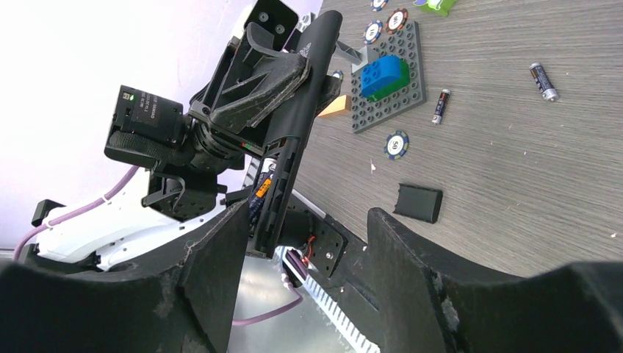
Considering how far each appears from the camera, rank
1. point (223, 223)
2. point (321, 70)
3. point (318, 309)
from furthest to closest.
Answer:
1. point (318, 309)
2. point (321, 70)
3. point (223, 223)

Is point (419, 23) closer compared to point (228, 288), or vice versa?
point (228, 288)

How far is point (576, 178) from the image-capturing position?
26.7 centimetres

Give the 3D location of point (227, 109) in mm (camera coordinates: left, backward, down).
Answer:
(54, -201, -43)

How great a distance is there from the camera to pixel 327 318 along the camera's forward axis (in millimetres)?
468

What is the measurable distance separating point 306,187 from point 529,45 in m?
0.384

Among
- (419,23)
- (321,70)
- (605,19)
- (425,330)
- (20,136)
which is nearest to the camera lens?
(425,330)

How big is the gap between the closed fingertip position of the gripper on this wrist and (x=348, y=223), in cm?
33.7

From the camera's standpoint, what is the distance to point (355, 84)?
0.512 meters

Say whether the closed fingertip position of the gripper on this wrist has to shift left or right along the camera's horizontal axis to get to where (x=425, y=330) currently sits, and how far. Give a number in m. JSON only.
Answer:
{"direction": "right", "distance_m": 0.030}

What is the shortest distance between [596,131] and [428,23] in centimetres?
25.3

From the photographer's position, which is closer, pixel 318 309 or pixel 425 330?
pixel 425 330

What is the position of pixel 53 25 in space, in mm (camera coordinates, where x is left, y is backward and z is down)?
(430, -522, -252)

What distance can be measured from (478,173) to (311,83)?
0.243 metres

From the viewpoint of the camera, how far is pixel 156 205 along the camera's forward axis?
1.123 feet

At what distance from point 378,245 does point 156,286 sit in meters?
0.084

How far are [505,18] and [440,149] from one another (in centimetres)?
15.6

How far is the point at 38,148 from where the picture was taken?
0.566 m

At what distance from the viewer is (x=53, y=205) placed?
0.418m

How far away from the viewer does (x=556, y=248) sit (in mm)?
268

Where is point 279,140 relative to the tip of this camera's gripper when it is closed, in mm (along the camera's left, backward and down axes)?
(15, -22, -37)

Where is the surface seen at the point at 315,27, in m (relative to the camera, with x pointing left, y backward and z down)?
(-0.001, -0.195, -0.093)

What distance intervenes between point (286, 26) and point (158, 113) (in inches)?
5.47

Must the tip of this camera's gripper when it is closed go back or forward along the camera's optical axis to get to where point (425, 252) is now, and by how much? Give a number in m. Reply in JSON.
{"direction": "back", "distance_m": 0.060}

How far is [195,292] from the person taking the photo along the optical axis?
85 mm

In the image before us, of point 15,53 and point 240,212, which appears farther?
point 15,53

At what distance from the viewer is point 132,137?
0.266 metres
